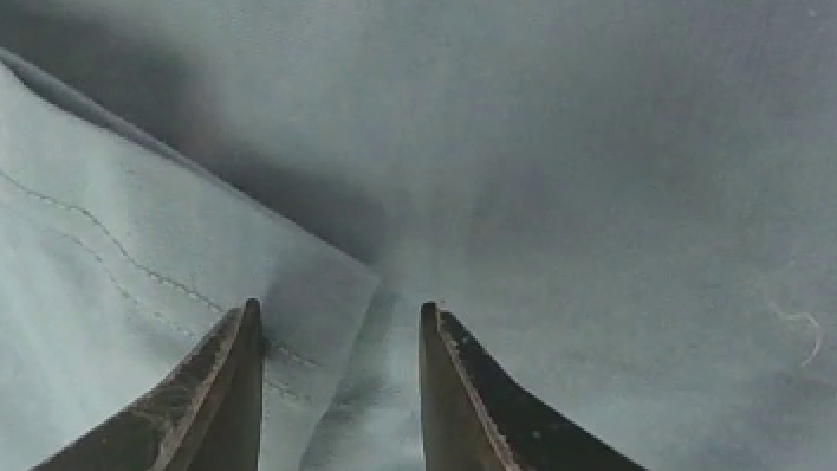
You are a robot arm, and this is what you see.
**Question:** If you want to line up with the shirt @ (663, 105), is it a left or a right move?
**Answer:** right

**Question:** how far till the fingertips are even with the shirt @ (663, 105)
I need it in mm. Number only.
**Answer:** 17

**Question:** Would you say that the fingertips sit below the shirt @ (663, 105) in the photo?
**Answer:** yes

